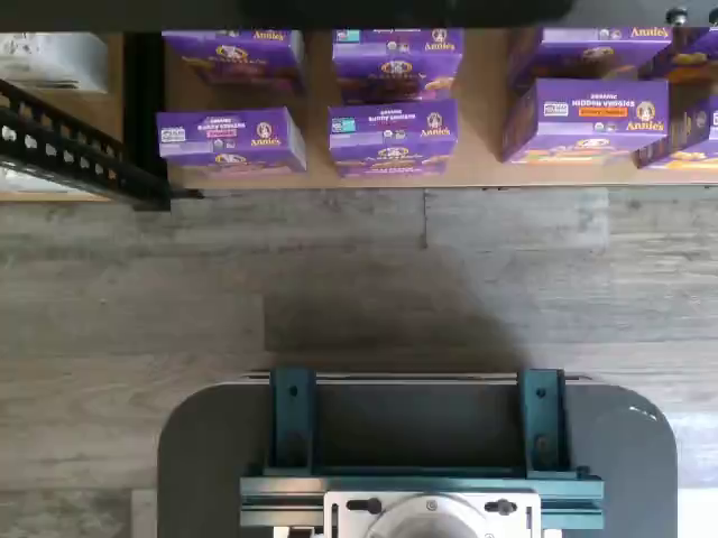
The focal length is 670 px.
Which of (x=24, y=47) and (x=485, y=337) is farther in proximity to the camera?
(x=485, y=337)

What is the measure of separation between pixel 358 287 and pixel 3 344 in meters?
0.538

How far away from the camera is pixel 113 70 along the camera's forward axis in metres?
0.913

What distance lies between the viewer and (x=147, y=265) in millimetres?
1012

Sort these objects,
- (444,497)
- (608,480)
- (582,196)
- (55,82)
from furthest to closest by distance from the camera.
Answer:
(582,196), (55,82), (608,480), (444,497)

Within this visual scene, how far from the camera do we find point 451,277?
0.999 m

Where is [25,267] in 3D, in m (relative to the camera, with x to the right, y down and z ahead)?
(-0.513, -0.021, 1.018)

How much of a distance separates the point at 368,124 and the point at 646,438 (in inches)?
16.65

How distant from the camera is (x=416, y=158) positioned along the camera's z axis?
2.618ft

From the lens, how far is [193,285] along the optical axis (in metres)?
1.011

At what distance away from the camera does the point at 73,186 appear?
721 millimetres

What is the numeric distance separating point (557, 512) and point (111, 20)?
524 millimetres

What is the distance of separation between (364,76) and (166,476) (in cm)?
48.9

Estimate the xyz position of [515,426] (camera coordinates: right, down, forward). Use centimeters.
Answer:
(14.5, 14.3, 66.8)

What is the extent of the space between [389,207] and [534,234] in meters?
0.216

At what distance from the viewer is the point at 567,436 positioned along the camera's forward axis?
622mm

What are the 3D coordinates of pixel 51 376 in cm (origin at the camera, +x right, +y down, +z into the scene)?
(-47.5, 14.2, 101.8)

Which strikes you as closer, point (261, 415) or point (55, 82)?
point (261, 415)

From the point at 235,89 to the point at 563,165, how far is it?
1.522ft

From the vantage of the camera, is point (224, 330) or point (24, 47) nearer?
point (24, 47)

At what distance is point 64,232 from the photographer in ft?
3.333

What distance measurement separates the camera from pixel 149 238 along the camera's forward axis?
1.012m

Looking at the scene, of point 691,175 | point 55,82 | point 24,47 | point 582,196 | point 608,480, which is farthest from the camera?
point 582,196
